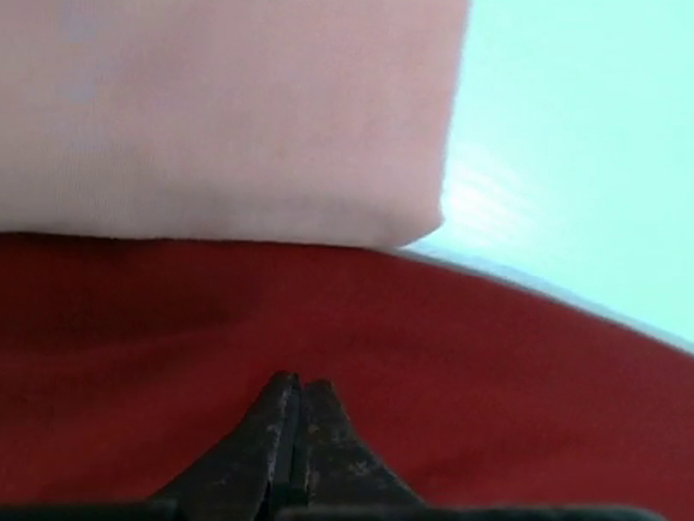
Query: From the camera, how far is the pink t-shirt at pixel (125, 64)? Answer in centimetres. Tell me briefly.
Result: Roughly 13.8 cm.
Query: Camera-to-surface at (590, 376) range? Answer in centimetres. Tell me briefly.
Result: Close to 23.4 cm.
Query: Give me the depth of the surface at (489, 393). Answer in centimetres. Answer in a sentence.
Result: It's about 21.4 cm away.
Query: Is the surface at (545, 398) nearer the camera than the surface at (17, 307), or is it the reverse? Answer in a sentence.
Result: The surface at (17, 307) is closest.
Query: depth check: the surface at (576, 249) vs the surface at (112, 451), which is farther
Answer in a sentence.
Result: That's the surface at (576, 249).
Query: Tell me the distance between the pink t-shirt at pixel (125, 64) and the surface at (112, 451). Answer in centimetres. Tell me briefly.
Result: Around 9.3 cm, point to point.
